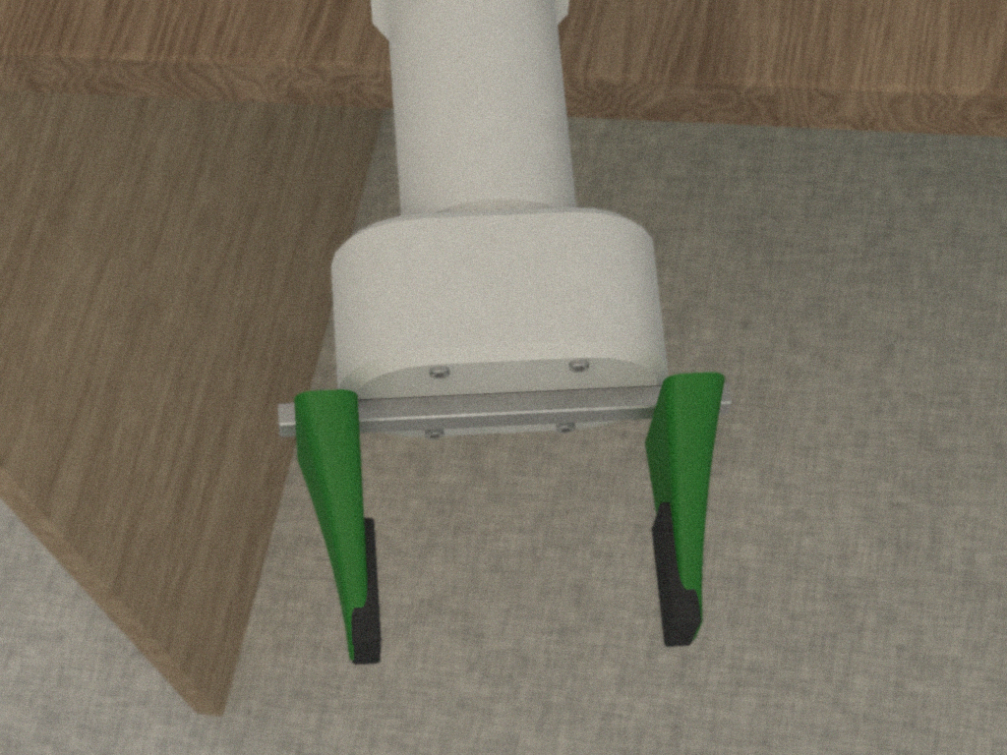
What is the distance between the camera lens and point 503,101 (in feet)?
1.952

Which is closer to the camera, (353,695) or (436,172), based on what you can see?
(436,172)

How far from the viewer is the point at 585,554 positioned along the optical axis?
162.3 centimetres

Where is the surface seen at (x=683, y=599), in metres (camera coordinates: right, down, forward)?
(0.043, 0.053, 0.556)

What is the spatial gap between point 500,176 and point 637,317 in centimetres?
5.0

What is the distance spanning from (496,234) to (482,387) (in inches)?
1.50

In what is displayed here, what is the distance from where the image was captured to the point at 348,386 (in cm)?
57.5

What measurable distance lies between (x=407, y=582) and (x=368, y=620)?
1.096 meters

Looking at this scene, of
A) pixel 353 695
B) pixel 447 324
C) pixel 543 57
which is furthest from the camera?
pixel 353 695

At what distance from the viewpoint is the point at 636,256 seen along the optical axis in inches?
22.96

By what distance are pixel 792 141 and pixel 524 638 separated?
435 mm

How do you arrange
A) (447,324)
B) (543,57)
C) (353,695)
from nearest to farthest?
(447,324) < (543,57) < (353,695)

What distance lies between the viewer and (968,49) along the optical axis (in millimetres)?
826

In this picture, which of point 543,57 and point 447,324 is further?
point 543,57

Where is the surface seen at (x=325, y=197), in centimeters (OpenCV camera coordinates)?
(-13.2, -13.4, 173.7)

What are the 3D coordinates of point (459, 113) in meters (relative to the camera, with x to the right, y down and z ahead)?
(-0.011, -0.067, 0.594)

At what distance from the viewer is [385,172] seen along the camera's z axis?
1817 mm

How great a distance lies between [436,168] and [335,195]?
117.4 cm

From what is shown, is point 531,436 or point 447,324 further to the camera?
point 531,436

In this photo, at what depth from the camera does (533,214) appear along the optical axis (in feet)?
1.898

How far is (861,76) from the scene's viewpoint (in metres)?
0.830

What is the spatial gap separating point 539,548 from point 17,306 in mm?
477

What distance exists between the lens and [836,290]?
5.518ft
